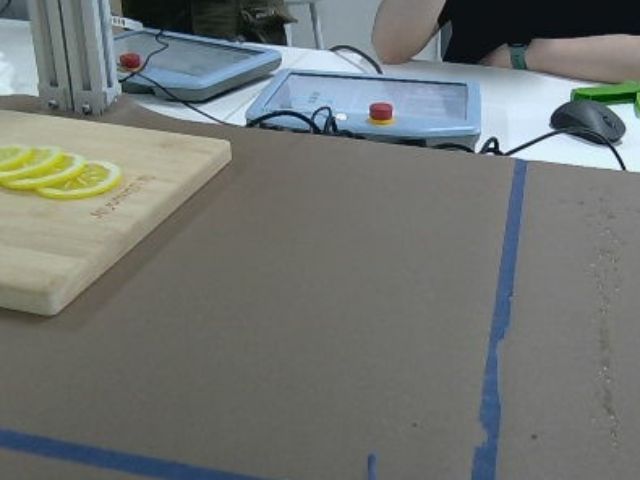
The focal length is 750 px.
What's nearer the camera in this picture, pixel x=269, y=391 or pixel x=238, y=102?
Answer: pixel x=269, y=391
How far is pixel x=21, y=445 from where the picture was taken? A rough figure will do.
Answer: about 13 inches
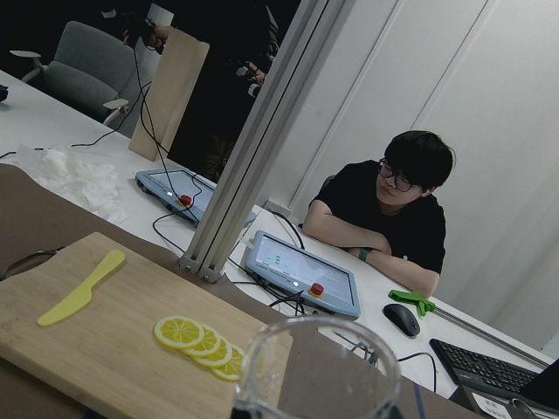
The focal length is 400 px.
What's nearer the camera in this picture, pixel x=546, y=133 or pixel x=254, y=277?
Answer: pixel x=254, y=277
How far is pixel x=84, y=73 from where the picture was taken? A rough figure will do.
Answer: about 90 inches
